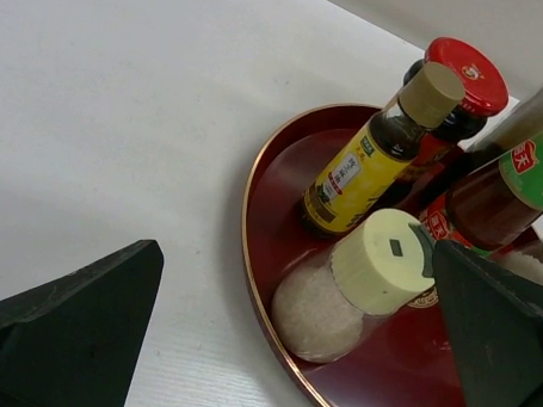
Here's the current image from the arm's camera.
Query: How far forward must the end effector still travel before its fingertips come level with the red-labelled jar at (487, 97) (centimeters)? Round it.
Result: To be level with the red-labelled jar at (487, 97), the gripper must still advance 16 cm.
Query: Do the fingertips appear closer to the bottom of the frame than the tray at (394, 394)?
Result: No.
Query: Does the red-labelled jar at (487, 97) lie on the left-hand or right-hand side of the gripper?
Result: To bring the tool in line with the red-labelled jar at (487, 97), nudge it right.
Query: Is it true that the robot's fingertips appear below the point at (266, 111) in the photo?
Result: Yes.
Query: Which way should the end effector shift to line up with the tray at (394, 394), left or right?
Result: For alignment with the tray at (394, 394), the direction of travel is right.
